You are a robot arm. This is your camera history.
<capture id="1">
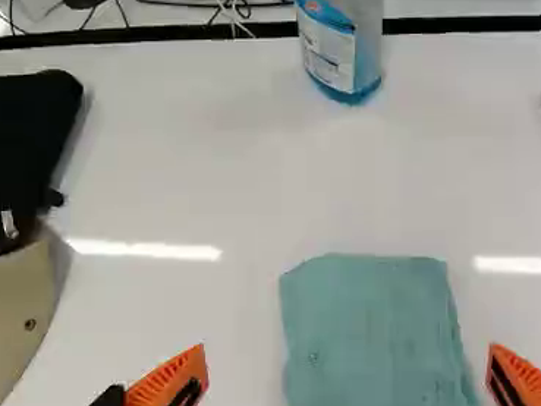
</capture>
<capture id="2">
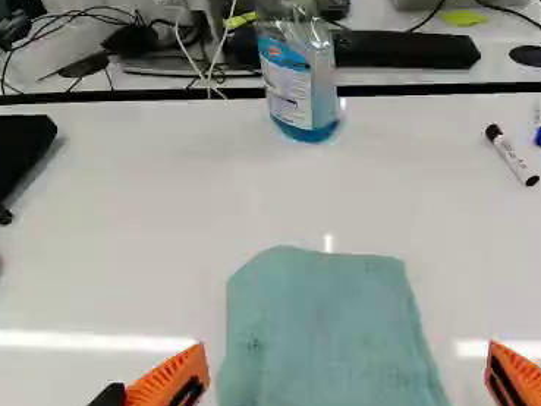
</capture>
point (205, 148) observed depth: 53.0 centimeters
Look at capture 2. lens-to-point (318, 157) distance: 48.2 centimeters
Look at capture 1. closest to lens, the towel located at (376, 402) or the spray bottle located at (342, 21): the towel
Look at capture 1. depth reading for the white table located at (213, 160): 46.8 centimeters
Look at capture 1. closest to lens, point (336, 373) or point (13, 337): point (336, 373)
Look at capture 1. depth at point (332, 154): 43.6 centimeters
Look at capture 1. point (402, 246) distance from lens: 35.1 centimeters
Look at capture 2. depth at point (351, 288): 28.7 centimeters
